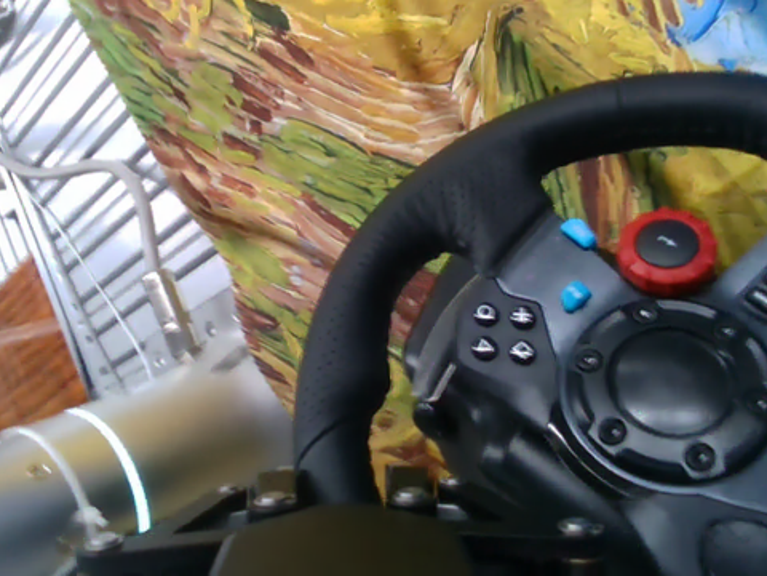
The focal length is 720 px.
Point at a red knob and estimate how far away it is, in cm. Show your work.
Pixel: (668, 245)
Edge pixels: (660, 296), (675, 210)
Apparent span = √((675 - 660)² + (296 - 210)²) = 87 px
Actual span ≈ 2.9 cm
Distance from the camera = focal length × actual span / apparent span = 720 × 2.9 / 87 = 24.0 cm
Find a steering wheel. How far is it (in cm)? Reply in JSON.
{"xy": [647, 381], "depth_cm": 23.3}
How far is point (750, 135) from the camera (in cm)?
26.8
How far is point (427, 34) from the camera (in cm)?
45.7
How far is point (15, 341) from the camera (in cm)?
101.3
